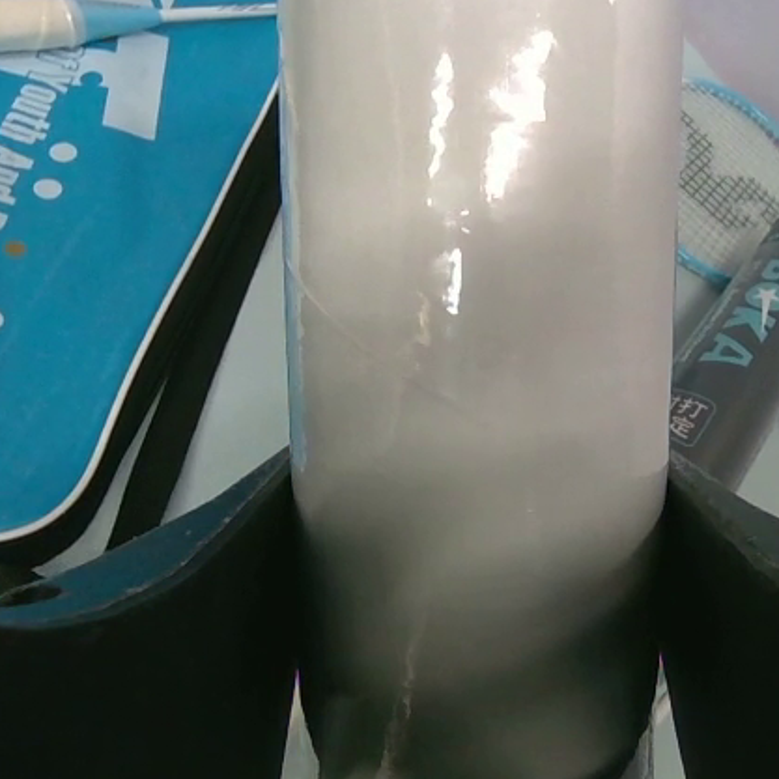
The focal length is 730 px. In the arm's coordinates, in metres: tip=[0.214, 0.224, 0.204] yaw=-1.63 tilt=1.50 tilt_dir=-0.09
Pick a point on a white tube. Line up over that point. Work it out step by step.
White tube: pixel (482, 71)
Going straight down, the gripper lands at: (478, 458)
Error right in the picture: about -0.030 m
Error up in the picture: about 0.009 m
Picture right, in the arm's axes = (cos(yaw), sin(yaw)) = (cos(-1.63), sin(-1.63)) = (-0.059, -0.998)
Picture up, in the arm's axes = (-sin(yaw), cos(yaw)) = (0.998, -0.059)
Move = error right * picture right + error up * picture up = -0.030 * (-0.059, -0.998) + 0.009 * (0.998, -0.059) = (0.011, 0.029) m
New position = tip + move = (0.214, 0.224) + (0.011, 0.029) = (0.225, 0.253) m
Distance to move = sqrt(0.011^2 + 0.029^2) = 0.031 m
Already lined up (within 0.02 m)? 0.031 >= 0.02, so no
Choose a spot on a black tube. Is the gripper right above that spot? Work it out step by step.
Black tube: pixel (740, 363)
Going straight down, the gripper lands at: (478, 458)
Error right in the picture: about 0.191 m
Error up in the picture: about 0.151 m
Picture right, in the arm's axes = (cos(yaw), sin(yaw)) = (cos(-1.63), sin(-1.63)) = (-0.059, -0.998)
Picture up, in the arm's axes = (-sin(yaw), cos(yaw)) = (0.998, -0.059)
Move = error right * picture right + error up * picture up = 0.191 * (-0.059, -0.998) + 0.151 * (0.998, -0.059) = (0.139, -0.200) m
New position = tip + move = (0.214, 0.224) + (0.139, -0.200) = (0.353, 0.024) m
Distance to move = sqrt(0.139^2 + (-0.200)^2) = 0.244 m
Lined up (within 0.02 m)? 0.244 >= 0.02, so no
